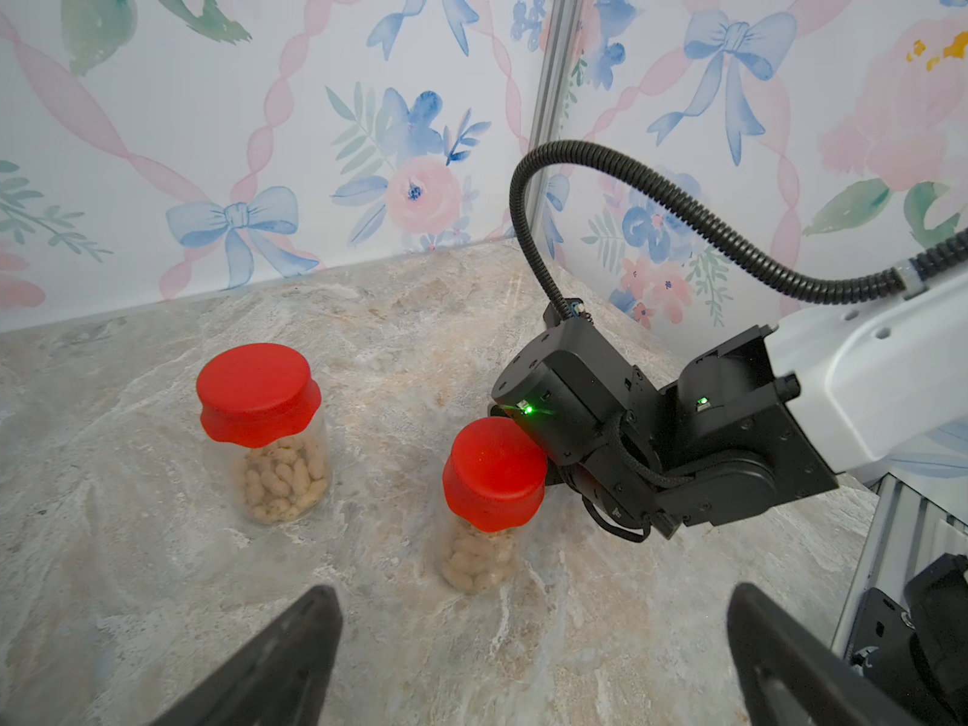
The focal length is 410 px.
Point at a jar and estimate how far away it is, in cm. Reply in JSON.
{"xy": [262, 417], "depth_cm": 25.5}
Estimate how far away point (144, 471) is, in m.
0.34
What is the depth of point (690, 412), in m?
0.22
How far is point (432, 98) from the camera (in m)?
0.60
